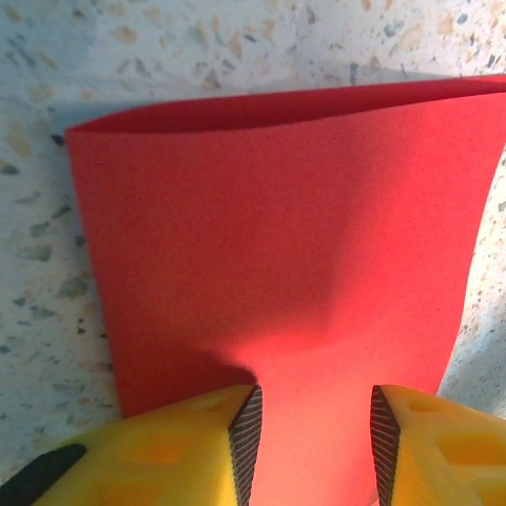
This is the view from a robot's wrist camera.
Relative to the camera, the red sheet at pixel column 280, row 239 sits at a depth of 7.3 cm.
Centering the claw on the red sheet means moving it 0.6 cm to the left and 4.2 cm up.
